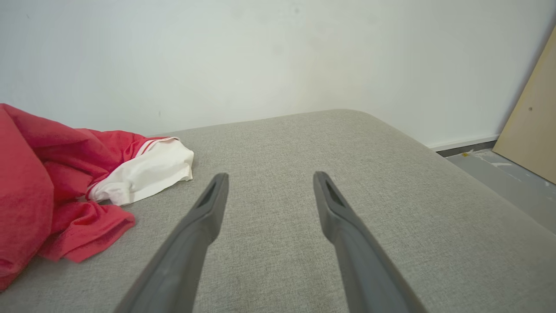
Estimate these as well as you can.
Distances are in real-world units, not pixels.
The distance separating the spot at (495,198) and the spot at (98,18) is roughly 29.8 in.
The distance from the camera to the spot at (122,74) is 19.3 in.
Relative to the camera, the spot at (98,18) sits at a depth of 16.9 in.
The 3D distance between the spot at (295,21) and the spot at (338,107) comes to 10.2 in.
